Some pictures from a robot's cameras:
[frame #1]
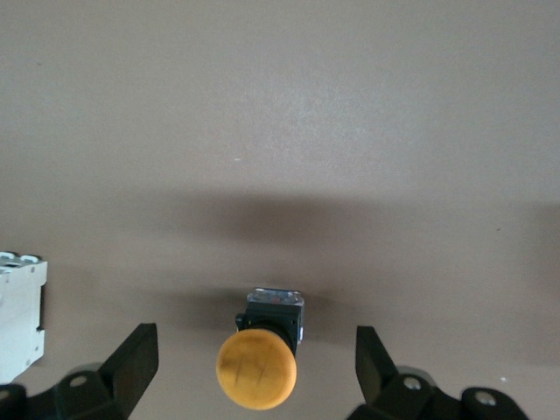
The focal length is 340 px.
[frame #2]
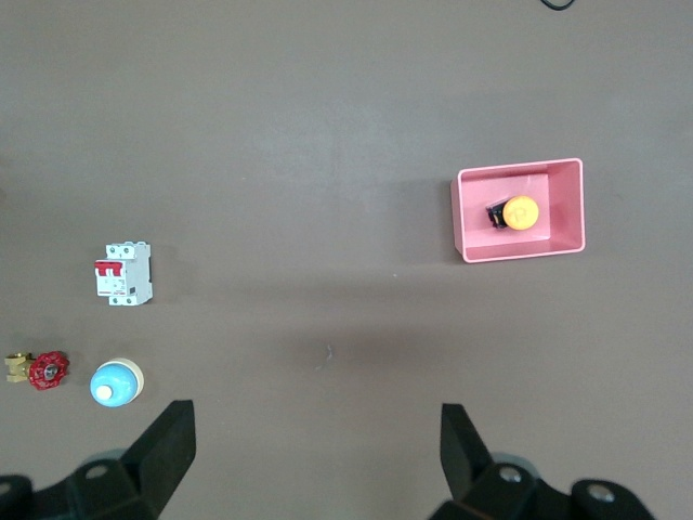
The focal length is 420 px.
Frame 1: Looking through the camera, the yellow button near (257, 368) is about 0.156 m away.
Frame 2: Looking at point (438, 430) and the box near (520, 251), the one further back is point (438, 430).
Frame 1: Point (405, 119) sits 0.215 m from the camera.
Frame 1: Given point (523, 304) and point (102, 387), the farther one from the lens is point (523, 304).
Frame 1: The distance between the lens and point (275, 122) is 0.219 m.
